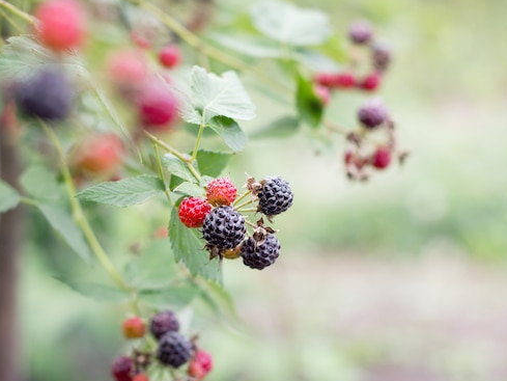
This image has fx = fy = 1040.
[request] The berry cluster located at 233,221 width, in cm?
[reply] 3.2 centimetres
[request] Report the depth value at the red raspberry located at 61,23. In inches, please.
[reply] 10.1 inches
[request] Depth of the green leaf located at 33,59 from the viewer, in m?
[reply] 0.295 metres
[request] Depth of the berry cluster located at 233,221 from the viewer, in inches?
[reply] 11.5 inches
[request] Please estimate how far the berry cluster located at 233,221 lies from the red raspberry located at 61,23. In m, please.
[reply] 0.073 metres
